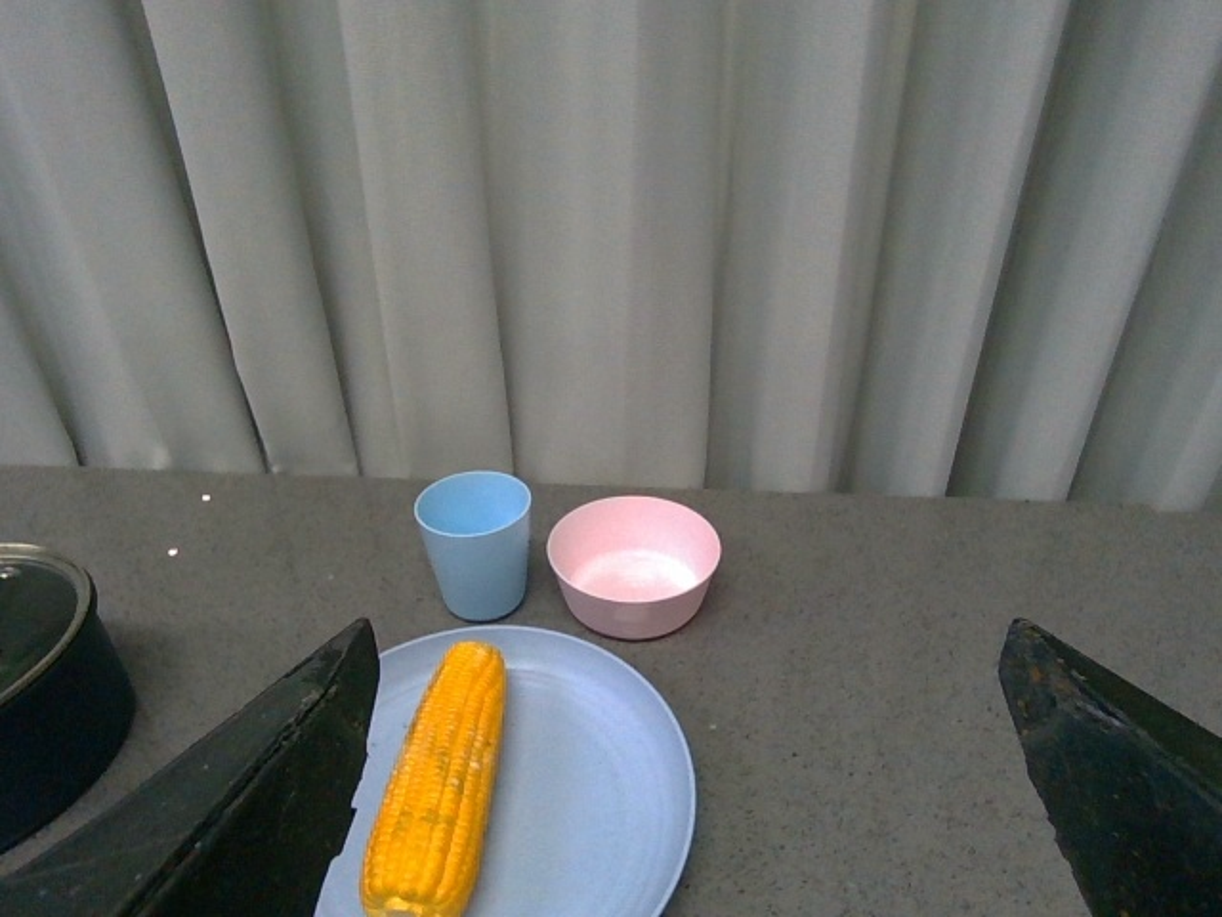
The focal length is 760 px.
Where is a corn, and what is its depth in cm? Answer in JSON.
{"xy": [436, 780], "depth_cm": 35.8}
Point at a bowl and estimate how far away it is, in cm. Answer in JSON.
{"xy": [634, 562], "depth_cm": 57.8}
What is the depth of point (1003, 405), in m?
0.65
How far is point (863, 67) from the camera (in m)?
0.50
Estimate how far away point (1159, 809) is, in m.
0.07
